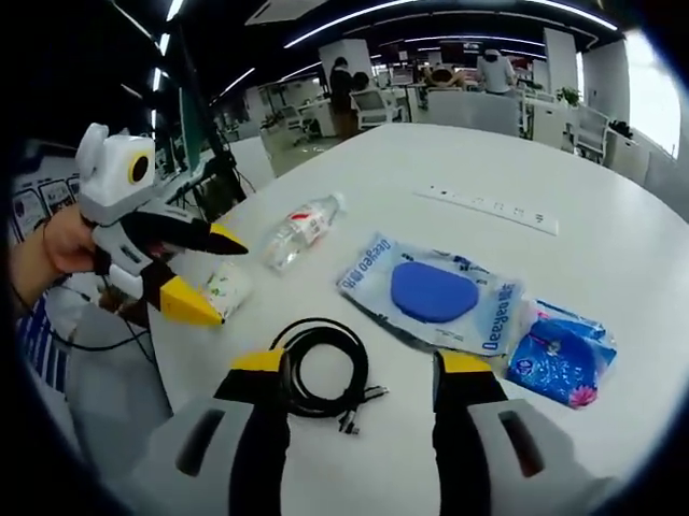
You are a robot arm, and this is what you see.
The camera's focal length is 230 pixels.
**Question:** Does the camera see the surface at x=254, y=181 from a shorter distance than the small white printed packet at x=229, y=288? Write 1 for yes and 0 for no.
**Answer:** 0

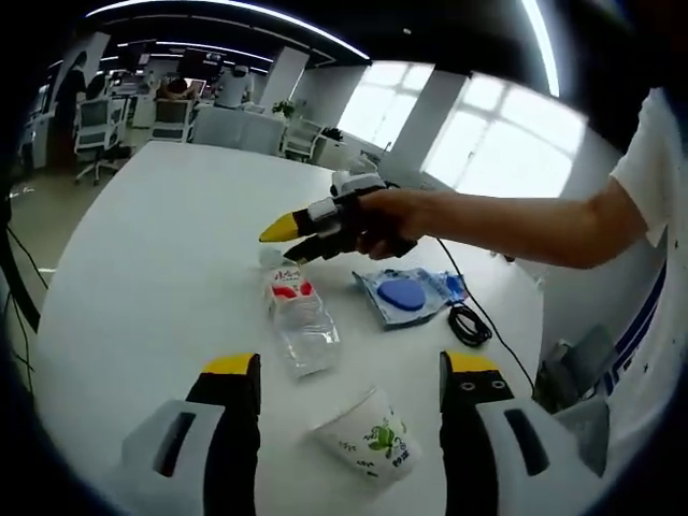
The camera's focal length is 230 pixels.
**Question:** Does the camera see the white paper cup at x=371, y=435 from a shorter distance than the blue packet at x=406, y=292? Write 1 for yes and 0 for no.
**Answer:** 1

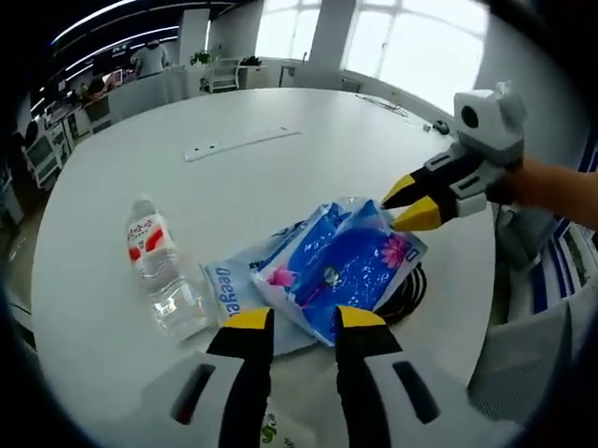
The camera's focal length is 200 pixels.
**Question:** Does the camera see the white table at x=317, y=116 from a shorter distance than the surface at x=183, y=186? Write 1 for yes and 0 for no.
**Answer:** 0

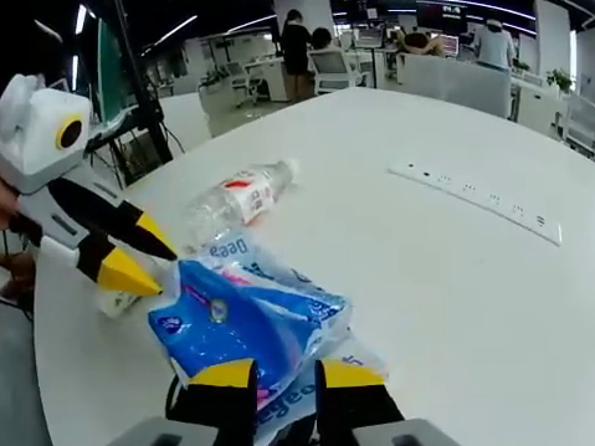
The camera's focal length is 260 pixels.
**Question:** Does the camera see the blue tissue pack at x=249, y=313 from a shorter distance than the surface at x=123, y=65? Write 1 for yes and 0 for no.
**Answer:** 1

